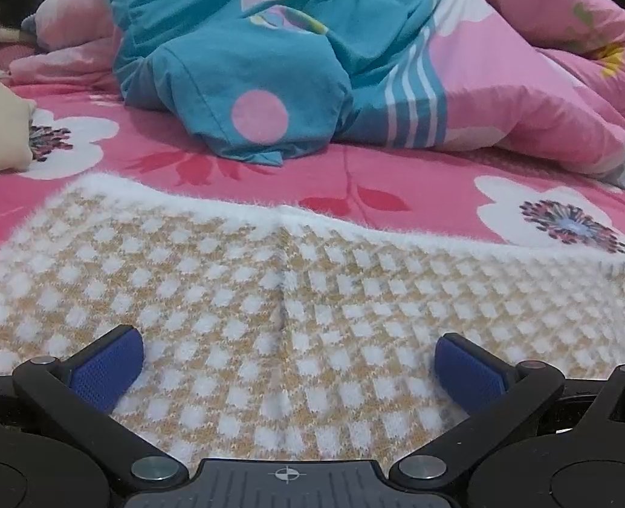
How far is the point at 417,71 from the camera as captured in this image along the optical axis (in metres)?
0.525

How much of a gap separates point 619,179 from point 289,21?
612mm

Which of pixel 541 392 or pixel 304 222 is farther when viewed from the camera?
pixel 304 222

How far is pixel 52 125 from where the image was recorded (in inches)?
17.46

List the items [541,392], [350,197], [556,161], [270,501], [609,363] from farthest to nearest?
[556,161]
[350,197]
[609,363]
[541,392]
[270,501]

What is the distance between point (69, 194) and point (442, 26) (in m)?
0.585

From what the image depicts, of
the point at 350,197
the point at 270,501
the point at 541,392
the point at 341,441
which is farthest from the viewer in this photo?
the point at 350,197

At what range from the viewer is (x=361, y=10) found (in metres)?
0.590

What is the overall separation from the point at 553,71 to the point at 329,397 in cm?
67.5

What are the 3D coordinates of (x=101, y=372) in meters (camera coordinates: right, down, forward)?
(-0.052, 0.030, 0.102)

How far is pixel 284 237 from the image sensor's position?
0.181m

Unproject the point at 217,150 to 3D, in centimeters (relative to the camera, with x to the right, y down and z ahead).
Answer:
(-9.4, -10.3, 43.9)

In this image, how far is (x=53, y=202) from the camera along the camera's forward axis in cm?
17.6

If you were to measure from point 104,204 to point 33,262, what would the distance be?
0.046 meters

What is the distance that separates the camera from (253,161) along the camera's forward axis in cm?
43.7

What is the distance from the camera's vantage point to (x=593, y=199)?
531mm

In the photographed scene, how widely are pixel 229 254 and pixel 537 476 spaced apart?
136 mm

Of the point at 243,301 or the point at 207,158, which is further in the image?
the point at 207,158

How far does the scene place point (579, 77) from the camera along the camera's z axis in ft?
2.196

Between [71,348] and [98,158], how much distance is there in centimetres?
31.4

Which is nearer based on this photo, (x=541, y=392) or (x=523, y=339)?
(x=541, y=392)

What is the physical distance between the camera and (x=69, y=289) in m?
0.140

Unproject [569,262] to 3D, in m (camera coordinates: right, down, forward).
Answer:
(0.130, 0.005, 0.202)
